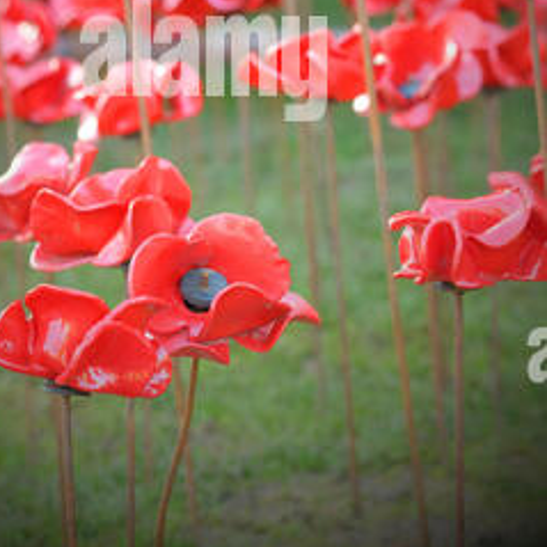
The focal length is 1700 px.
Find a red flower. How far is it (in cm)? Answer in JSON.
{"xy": [218, 287], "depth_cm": 99.9}
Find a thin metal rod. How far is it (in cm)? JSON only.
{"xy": [385, 195], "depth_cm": 122.3}
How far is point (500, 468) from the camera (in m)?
1.385
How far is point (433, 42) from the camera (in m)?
1.259
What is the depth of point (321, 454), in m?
1.448
